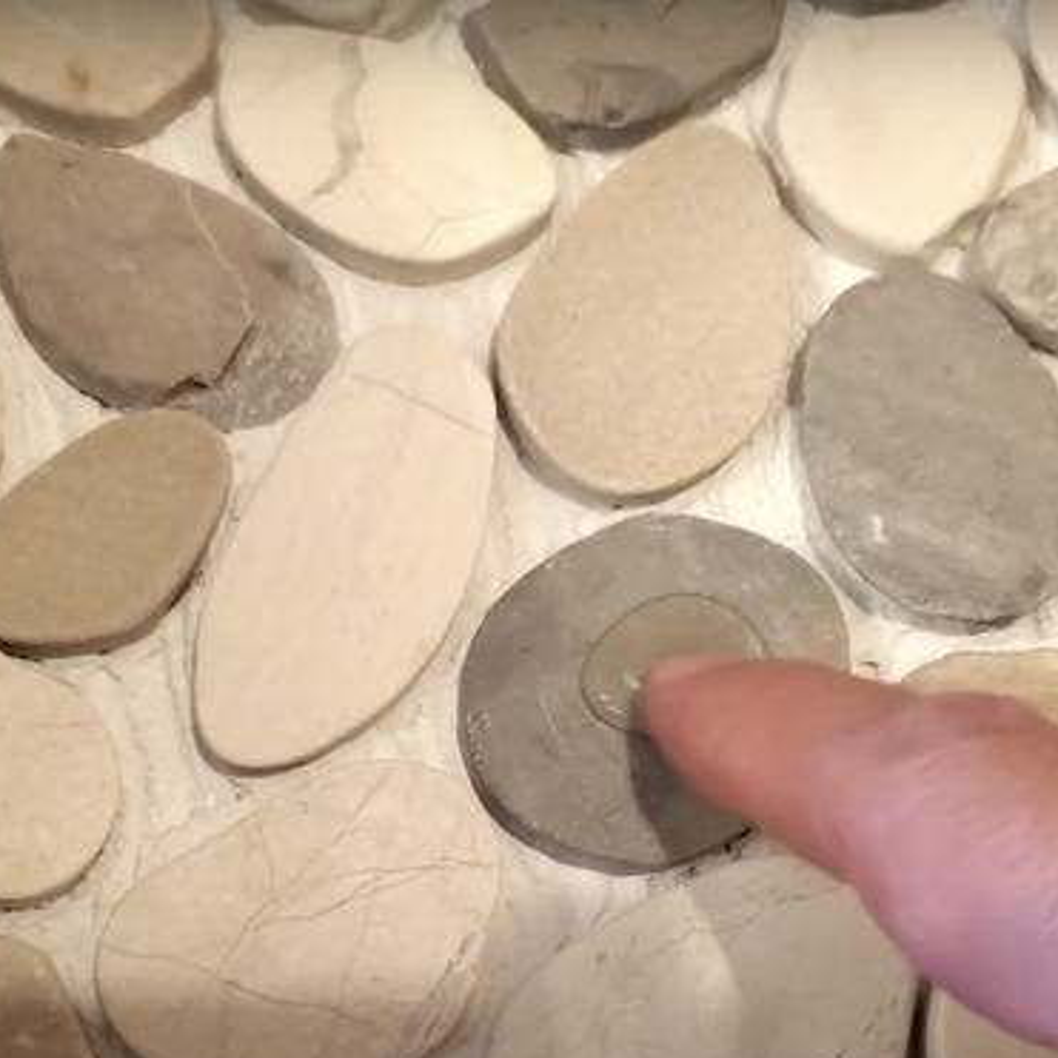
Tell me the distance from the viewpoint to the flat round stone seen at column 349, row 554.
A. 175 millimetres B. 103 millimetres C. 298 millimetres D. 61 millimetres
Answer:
C.
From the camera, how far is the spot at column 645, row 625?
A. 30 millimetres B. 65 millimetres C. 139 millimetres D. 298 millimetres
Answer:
D.
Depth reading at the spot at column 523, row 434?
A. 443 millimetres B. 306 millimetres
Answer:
B.
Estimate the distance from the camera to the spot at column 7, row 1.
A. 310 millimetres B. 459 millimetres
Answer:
A.
